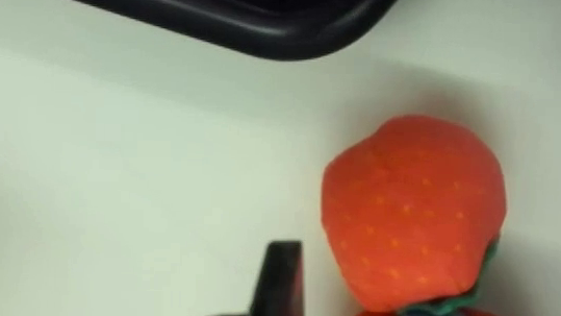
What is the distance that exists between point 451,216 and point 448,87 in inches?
2.05

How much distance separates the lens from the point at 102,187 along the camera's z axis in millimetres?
271

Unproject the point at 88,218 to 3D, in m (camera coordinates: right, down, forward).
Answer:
(-0.066, 0.021, 0.275)

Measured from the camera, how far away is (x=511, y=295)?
10.14 inches

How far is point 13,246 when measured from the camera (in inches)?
11.11

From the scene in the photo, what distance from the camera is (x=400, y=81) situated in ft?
0.801

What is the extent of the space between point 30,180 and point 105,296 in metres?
0.049

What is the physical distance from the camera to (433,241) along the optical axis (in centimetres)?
20.7

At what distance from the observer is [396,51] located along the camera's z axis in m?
0.242

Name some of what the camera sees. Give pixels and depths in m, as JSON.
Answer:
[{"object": "orange-red plush", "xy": [412, 212], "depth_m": 0.208}]

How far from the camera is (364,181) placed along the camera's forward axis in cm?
21.4

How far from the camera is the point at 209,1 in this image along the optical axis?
0.221 metres

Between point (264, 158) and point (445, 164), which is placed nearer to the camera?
point (445, 164)

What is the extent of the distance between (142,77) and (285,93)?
1.88 inches

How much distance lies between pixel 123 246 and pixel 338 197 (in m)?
0.093

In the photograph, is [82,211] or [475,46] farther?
[82,211]

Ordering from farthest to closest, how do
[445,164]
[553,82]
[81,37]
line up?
[81,37], [553,82], [445,164]

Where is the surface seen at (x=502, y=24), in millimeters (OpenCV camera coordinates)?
(69, -42, 234)
